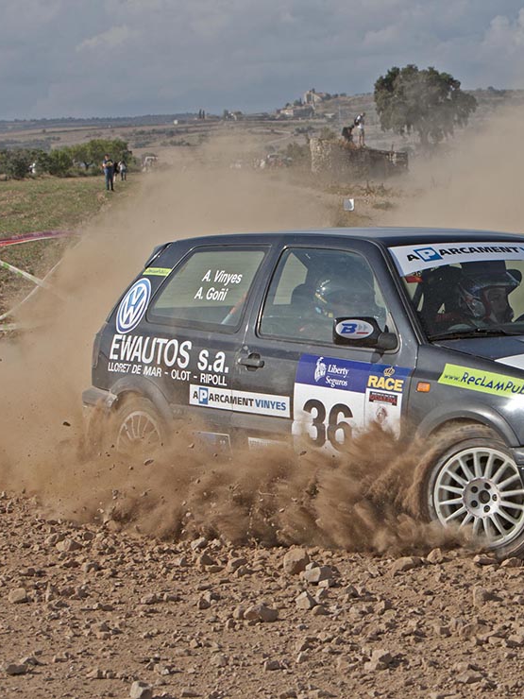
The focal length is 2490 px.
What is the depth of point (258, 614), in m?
10.352
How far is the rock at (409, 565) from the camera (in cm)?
1175.0
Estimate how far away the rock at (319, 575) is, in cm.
1147.7
